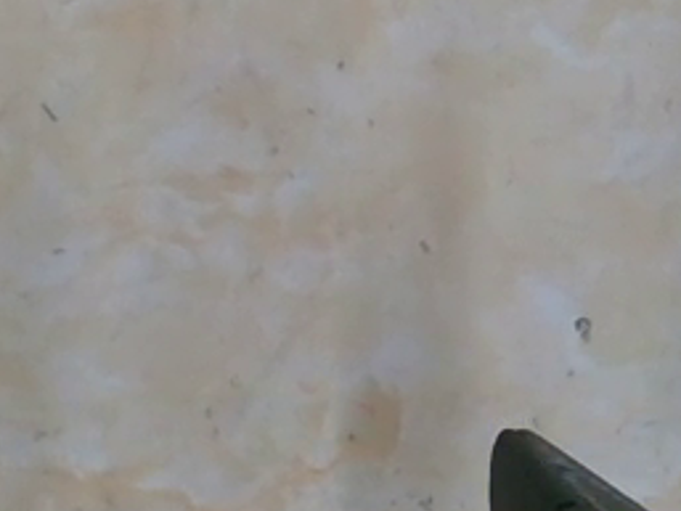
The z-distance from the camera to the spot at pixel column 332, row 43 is 31.0 cm.
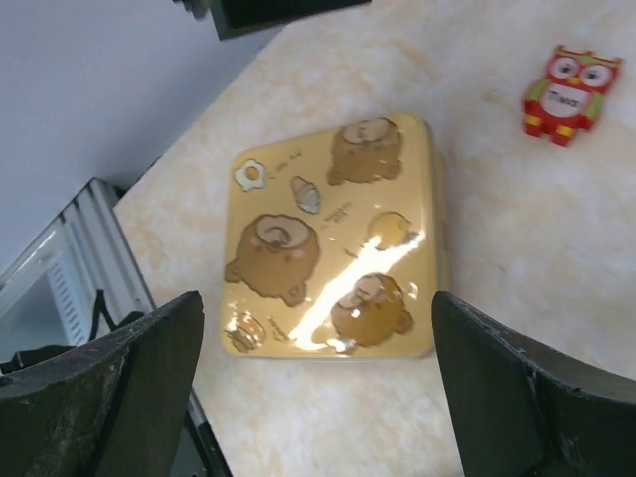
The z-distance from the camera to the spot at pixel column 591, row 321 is 29.4 cm.
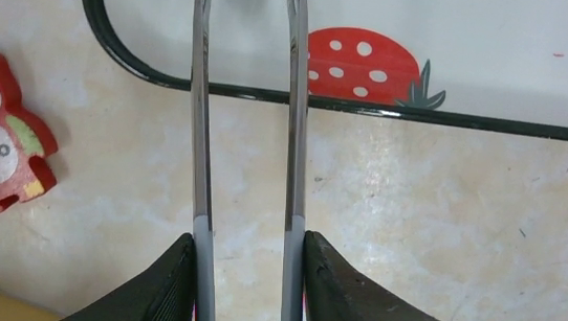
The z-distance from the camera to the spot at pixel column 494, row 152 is 26.1 cm.
